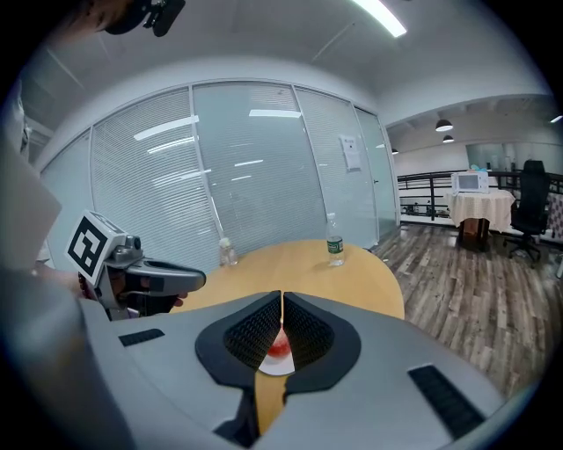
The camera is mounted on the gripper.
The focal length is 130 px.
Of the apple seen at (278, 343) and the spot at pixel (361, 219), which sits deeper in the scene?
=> spot at pixel (361, 219)
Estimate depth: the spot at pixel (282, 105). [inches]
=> 42.8
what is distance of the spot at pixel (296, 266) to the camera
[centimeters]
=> 63.1
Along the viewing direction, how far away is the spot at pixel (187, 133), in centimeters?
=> 79.7
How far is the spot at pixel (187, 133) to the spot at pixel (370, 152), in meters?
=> 2.395
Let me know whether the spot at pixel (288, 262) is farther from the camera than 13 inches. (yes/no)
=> yes
